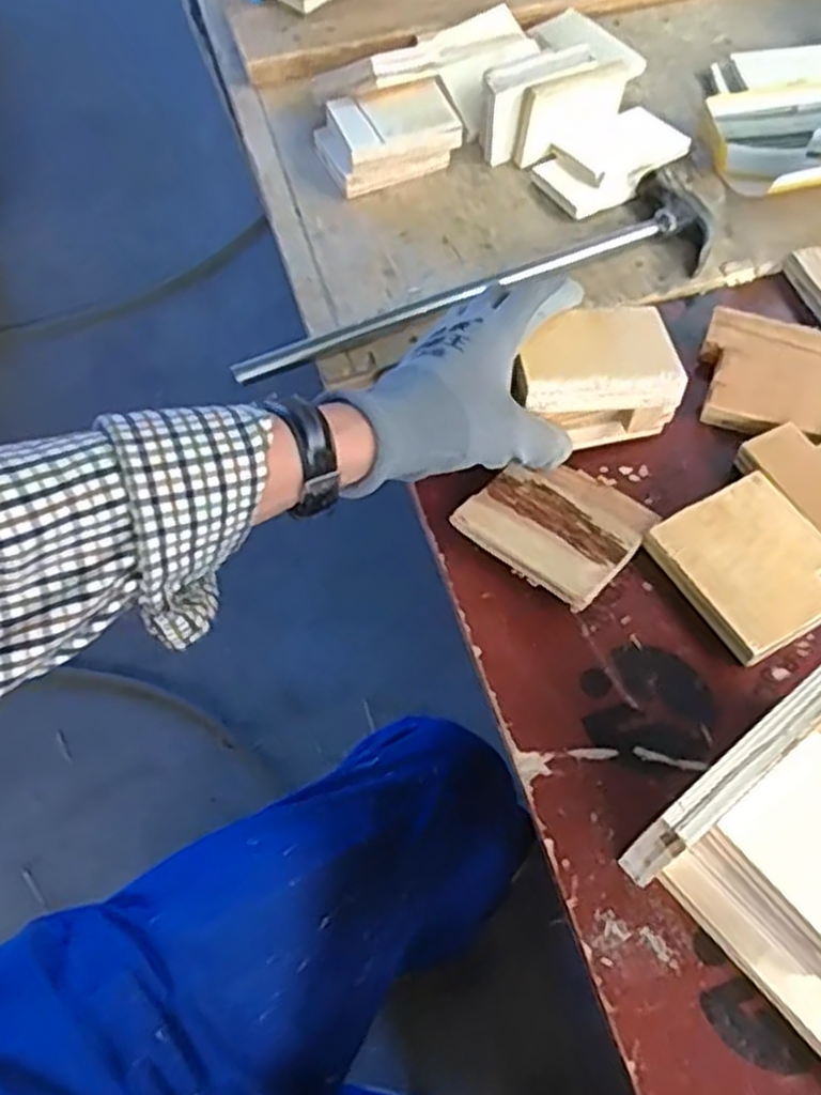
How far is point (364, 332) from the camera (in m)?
0.592
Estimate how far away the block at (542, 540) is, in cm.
50.1
